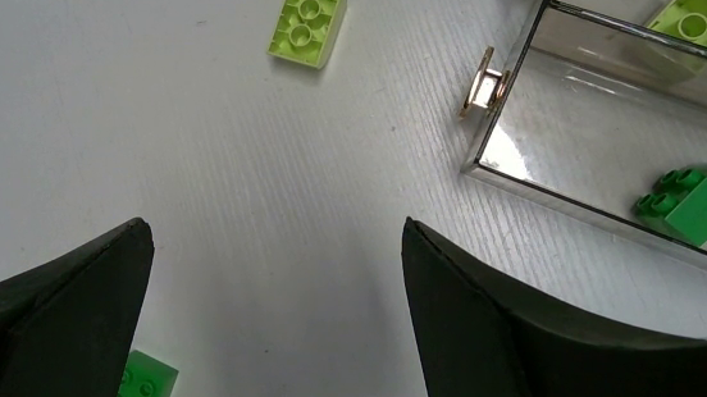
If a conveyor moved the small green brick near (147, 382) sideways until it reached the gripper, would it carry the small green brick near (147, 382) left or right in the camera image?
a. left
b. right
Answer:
b
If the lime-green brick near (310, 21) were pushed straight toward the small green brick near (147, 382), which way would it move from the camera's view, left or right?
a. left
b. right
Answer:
a
